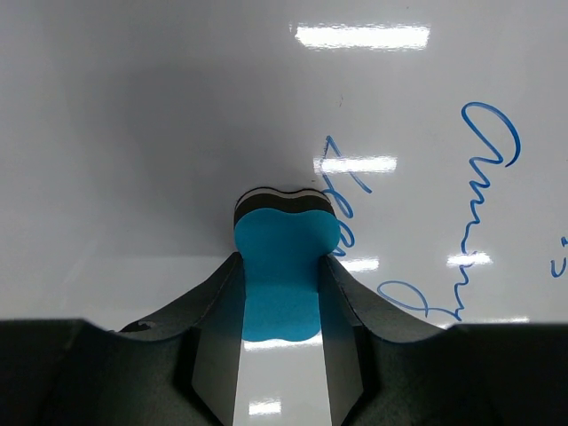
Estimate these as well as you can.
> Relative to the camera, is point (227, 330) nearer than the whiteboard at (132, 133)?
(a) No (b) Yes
b
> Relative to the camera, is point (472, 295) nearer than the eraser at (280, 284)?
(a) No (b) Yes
a
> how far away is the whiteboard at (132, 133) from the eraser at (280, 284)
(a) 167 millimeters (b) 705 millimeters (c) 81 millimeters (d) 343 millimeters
c
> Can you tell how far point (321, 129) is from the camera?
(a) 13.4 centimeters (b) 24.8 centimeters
a
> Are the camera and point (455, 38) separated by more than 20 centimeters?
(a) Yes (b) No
b
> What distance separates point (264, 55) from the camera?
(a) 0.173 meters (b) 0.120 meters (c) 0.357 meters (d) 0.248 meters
b
